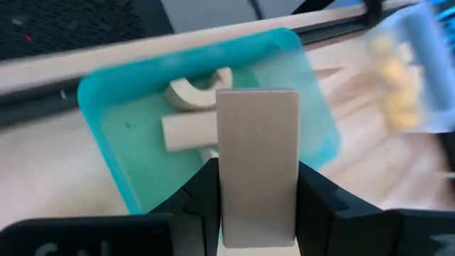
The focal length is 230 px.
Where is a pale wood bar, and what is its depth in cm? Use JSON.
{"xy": [257, 163], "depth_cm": 8.4}
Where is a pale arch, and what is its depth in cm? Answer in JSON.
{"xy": [193, 92], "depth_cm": 18.7}
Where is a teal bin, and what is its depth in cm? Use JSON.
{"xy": [128, 142], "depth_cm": 19.1}
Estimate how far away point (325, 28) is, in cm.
32.3
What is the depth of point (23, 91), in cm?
15.2
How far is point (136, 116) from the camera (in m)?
0.196
